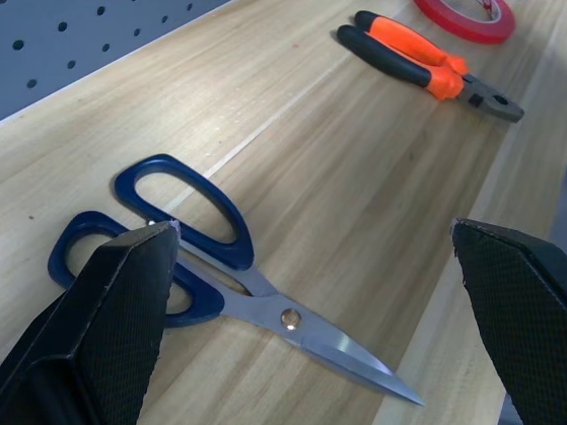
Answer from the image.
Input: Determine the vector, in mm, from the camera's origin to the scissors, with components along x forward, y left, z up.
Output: (332, -90, 131)
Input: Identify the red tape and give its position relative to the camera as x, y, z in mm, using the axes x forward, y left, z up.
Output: (385, -211, 165)
